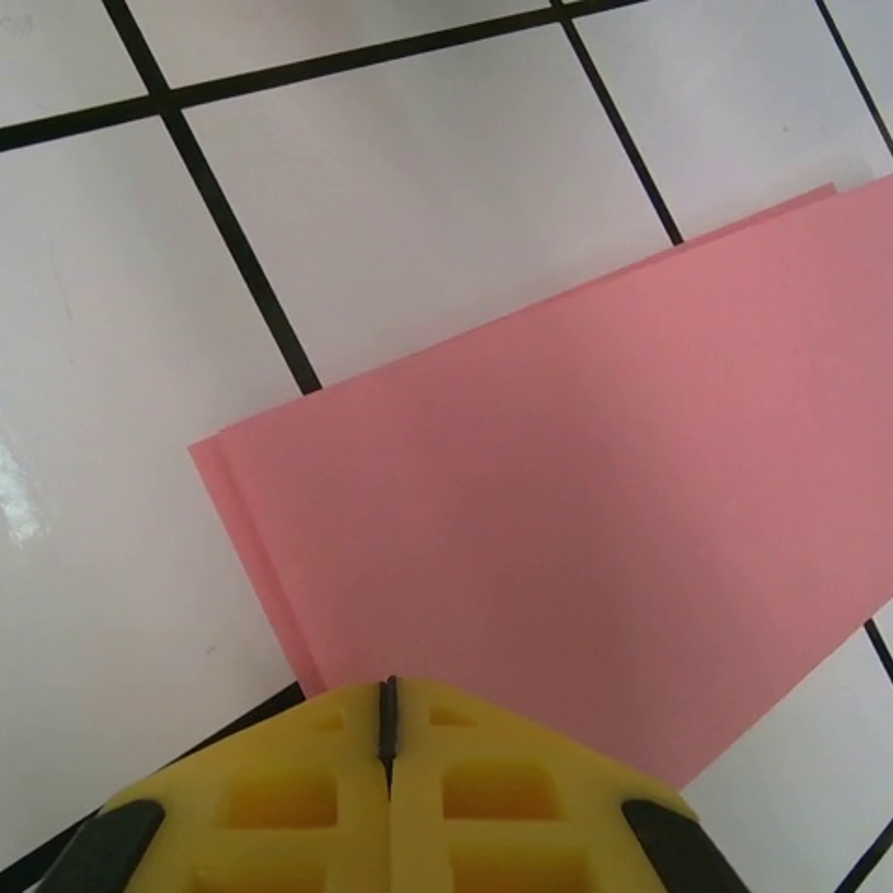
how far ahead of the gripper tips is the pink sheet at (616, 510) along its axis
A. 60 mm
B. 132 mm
A
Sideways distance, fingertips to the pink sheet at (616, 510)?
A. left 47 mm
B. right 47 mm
B
